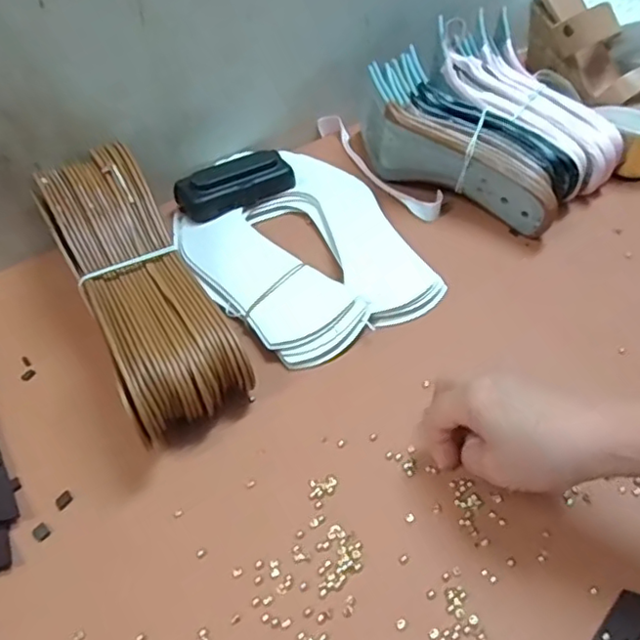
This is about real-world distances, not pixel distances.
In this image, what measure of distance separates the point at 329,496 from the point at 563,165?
0.356 metres

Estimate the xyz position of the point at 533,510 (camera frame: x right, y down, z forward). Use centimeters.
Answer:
(13.0, 11.6, 36.0)

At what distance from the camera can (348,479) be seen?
38.0 centimetres

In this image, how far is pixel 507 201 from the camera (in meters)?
0.518

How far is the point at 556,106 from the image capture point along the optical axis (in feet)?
1.858

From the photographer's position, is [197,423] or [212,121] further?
[212,121]

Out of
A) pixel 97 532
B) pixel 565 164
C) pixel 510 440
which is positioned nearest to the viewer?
pixel 510 440

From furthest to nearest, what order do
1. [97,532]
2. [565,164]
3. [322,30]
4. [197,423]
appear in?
[322,30] → [565,164] → [197,423] → [97,532]

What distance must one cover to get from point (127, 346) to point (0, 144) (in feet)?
0.678

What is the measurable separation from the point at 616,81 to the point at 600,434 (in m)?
0.504

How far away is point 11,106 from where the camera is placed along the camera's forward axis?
1.473ft

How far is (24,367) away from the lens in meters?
0.437

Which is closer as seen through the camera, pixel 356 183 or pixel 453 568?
pixel 453 568

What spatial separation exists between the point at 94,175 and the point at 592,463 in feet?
1.299

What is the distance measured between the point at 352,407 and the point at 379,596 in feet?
0.406

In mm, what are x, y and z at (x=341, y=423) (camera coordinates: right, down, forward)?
(15, 70, 406)

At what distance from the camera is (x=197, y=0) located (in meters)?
0.489

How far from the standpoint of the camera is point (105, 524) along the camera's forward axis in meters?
0.364

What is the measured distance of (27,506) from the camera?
368 millimetres

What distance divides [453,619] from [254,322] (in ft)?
0.783

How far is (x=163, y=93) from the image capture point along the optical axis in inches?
20.24

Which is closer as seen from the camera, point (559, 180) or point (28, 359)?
point (28, 359)

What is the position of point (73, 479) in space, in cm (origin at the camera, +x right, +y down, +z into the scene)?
(-15.2, 9.8, 38.1)
